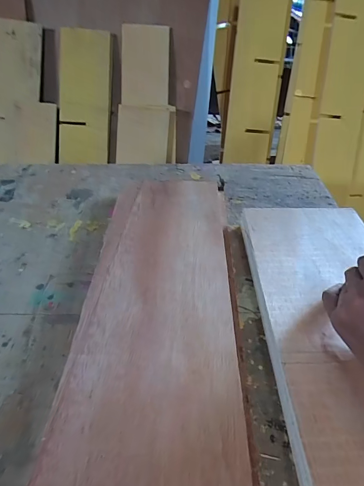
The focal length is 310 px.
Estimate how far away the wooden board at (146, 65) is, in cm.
131.9
